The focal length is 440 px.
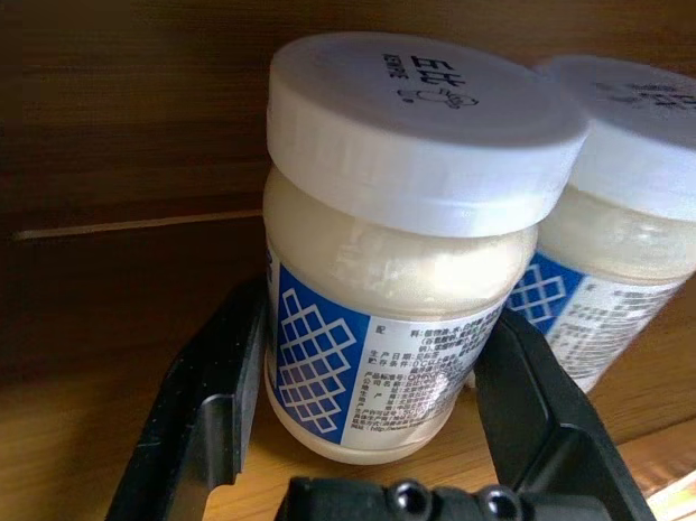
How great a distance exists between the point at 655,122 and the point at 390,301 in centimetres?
6.1

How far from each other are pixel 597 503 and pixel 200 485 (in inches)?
2.33

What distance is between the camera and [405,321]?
7.4 centimetres

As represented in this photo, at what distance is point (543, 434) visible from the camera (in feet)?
0.238

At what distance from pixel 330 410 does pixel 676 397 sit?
133 mm

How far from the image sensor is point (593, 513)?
0.198 feet

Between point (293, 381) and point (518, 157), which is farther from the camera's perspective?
point (293, 381)

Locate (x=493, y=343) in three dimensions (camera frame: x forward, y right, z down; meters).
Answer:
(0.098, 0.032, 0.018)

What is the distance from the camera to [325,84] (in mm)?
65

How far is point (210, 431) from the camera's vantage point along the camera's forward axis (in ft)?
0.233

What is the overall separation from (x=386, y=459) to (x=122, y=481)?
64 millimetres

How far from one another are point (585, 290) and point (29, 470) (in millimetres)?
142

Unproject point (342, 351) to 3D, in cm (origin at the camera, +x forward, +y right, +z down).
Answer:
(8.1, -0.1, 1.7)

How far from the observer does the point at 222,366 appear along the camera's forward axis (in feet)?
0.243

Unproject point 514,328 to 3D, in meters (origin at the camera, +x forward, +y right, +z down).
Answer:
(0.093, 0.035, 0.014)

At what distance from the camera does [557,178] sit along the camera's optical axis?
0.215 ft

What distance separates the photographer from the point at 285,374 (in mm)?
98

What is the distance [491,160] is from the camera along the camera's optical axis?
58mm

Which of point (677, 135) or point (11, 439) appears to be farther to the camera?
point (11, 439)

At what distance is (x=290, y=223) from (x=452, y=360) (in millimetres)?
40

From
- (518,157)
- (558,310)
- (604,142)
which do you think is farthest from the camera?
(558,310)

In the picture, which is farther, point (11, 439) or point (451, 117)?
point (11, 439)

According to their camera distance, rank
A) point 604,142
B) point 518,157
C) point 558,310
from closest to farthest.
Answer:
point 518,157 → point 604,142 → point 558,310
